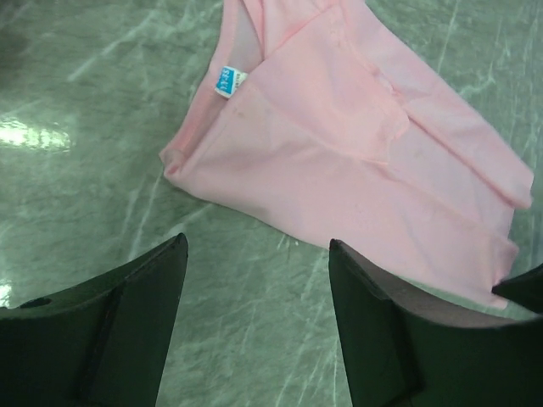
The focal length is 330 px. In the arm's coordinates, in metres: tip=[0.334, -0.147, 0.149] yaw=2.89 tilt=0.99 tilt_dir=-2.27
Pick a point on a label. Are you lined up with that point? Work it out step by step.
Label: at (232, 78)
Where the gripper would land if it went straight down: (170, 222)
Offset right in the picture ≈ 0.047 m
Offset up in the picture ≈ 0.118 m
Picture right, in the arm's axes = (cos(yaw), sin(yaw)) = (cos(2.89), sin(2.89)) = (-0.969, 0.249)
Picture up, in the arm's axes = (-sin(yaw), cos(yaw)) = (-0.249, -0.969)
Move = offset right × picture right + offset up × picture up = 0.047 × (-0.969, 0.249) + 0.118 × (-0.249, -0.969) = (-0.075, -0.103) m
Target = tip + move = (0.334, -0.147) + (-0.075, -0.103) = (0.259, -0.250) m
Length of the move = √((-0.075)² + (-0.103)²) = 0.127 m
Lined up (within 0.02 m)? 0.127 ≥ 0.02, so no
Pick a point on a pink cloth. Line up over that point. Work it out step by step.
Pink cloth: at (344, 142)
Where the gripper would land if it went straight down: (170, 222)
Offset right in the picture ≈ 0.182 m
Offset up in the picture ≈ 0.080 m
Picture right, in the arm's axes = (cos(yaw), sin(yaw)) = (cos(2.89), sin(2.89)) = (-0.969, 0.249)
Picture up, in the arm's axes = (-sin(yaw), cos(yaw)) = (-0.249, -0.969)
Move = offset right × picture right + offset up × picture up = 0.182 × (-0.969, 0.249) + 0.080 × (-0.249, -0.969) = (-0.196, -0.032) m
Target = tip + move = (0.334, -0.147) + (-0.196, -0.032) = (0.138, -0.179) m
Length of the move = √((-0.196)² + (-0.032)²) = 0.199 m
Lined up to begin with (within 0.02 m)? 0.199 ≥ 0.02, so no
